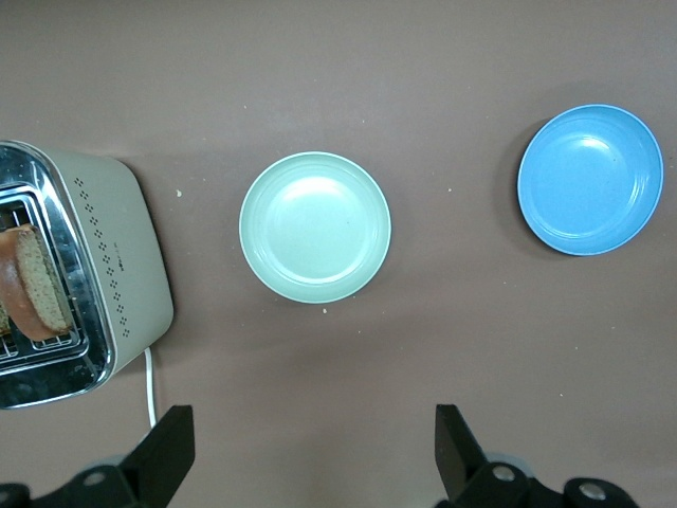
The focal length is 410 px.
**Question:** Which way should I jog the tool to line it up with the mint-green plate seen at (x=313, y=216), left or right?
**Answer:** Pretty sure it's left.

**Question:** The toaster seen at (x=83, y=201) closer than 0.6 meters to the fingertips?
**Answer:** Yes

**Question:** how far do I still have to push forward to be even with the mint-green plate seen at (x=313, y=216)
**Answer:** 0.397 meters from the fingertips.

